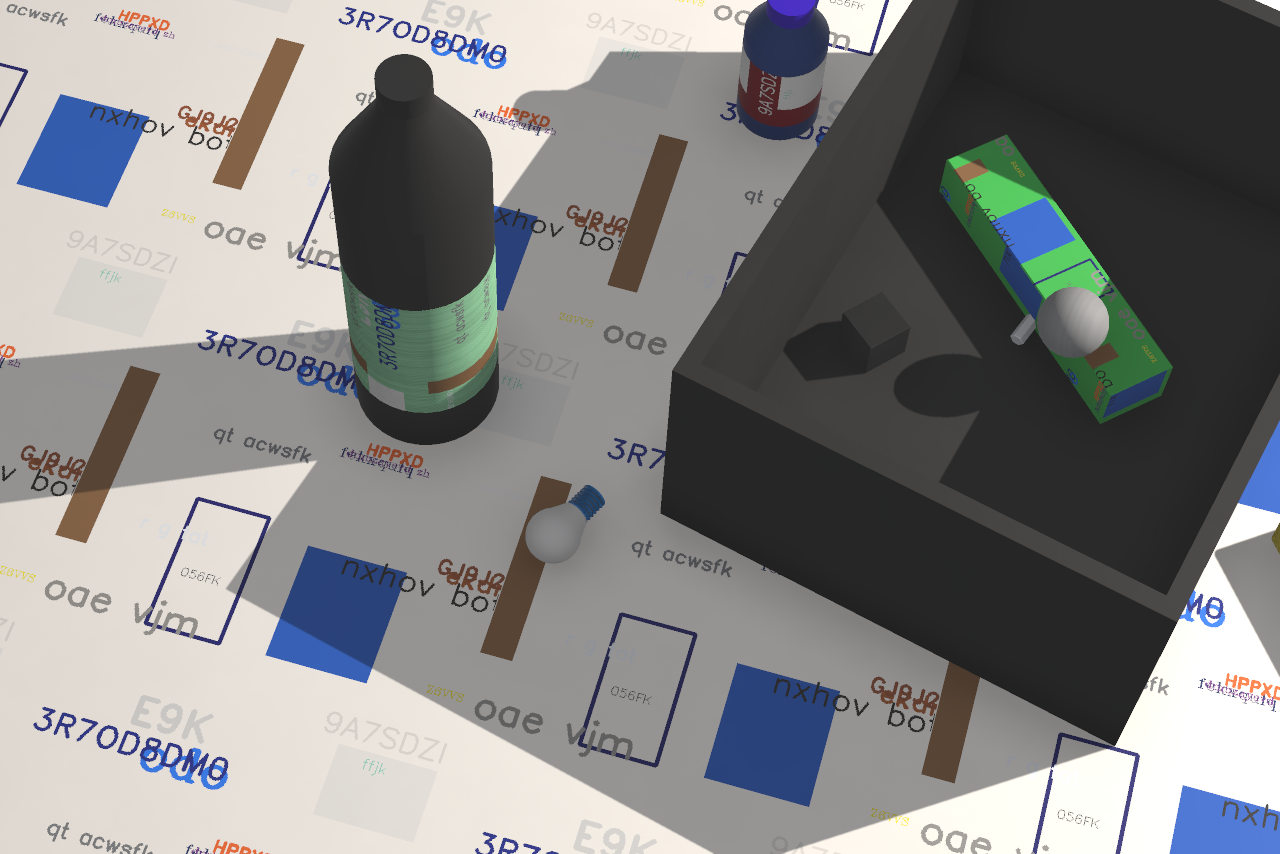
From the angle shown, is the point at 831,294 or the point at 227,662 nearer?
the point at 227,662

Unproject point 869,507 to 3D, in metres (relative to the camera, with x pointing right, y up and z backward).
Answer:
(0.126, -0.044, -1.419)

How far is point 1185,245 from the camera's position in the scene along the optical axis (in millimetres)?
1661

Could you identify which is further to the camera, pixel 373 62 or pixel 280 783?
pixel 373 62

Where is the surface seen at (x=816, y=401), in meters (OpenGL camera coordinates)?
(0.109, 0.016, -1.597)

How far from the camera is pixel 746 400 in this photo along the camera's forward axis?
4.602 feet

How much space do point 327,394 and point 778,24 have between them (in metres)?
0.361

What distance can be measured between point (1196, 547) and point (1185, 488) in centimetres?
21.2

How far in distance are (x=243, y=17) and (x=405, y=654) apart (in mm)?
479

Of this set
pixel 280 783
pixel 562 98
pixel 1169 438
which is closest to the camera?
pixel 280 783

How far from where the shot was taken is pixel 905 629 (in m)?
1.514

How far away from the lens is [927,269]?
1646 millimetres

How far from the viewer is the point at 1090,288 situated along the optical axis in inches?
62.99

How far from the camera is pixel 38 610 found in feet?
4.970

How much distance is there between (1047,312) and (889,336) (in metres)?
0.098

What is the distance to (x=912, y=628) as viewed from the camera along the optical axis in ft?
4.948

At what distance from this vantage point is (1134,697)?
1436 mm
